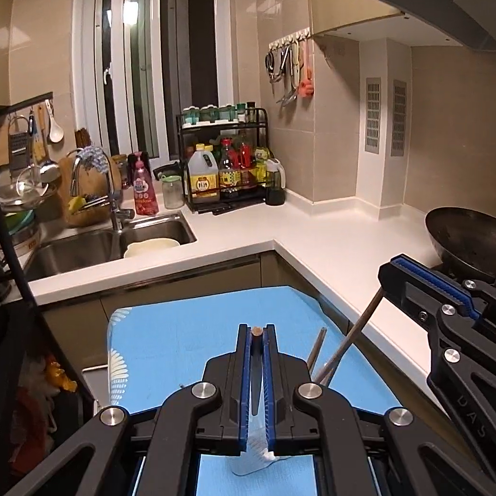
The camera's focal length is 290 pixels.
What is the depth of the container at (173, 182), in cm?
133.6
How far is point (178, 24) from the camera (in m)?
1.03
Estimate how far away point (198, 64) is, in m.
1.17
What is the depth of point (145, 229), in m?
1.18
